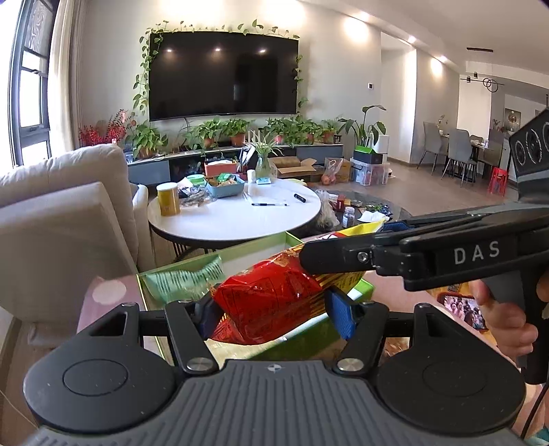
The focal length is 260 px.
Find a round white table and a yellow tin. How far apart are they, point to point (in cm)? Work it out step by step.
Round white table: pixel (237, 213), depth ≈ 97.8 cm
Yellow tin: pixel (168, 199), depth ≈ 93.6 cm
Difference in the image plane ≈ 27.3 cm
Depth difference = 97.8 − 93.6 = 4.2 cm
Total distance = √(difference in the image plane² + depth difference²) = √(27.3² + 4.2²) = 27.6 cm
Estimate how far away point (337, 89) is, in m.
2.862
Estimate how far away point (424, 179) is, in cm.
343.8
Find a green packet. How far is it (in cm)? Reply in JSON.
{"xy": [182, 283], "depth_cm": 34.5}
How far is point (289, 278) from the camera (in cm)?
13.4
